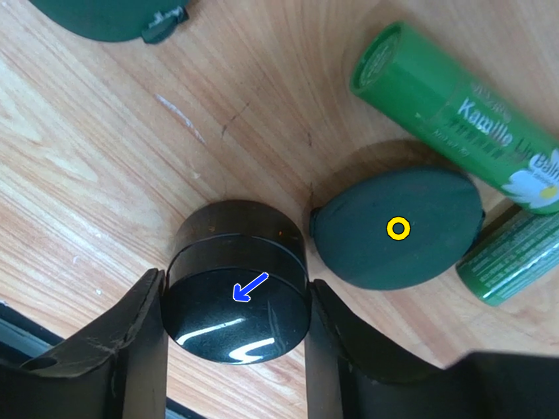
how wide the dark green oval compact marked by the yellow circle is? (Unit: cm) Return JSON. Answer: {"value_cm": 5.0}
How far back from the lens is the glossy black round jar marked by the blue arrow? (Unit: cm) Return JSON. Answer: {"value_cm": 12.1}
